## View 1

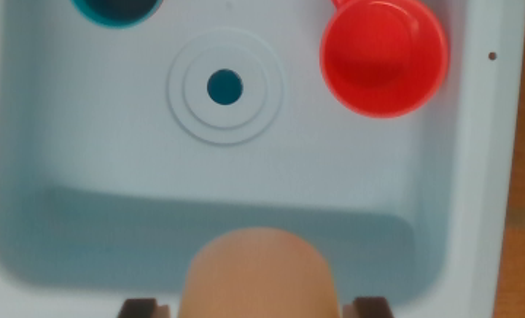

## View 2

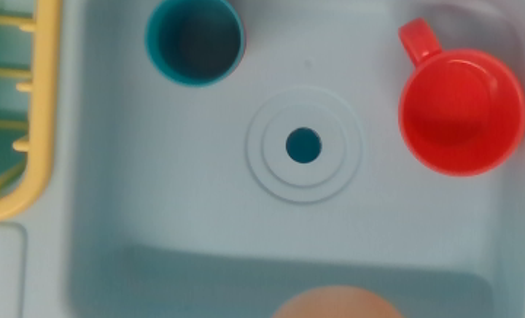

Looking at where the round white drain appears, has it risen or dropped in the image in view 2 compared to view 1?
Dropped.
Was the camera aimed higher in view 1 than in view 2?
No.
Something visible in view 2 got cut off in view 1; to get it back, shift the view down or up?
Up.
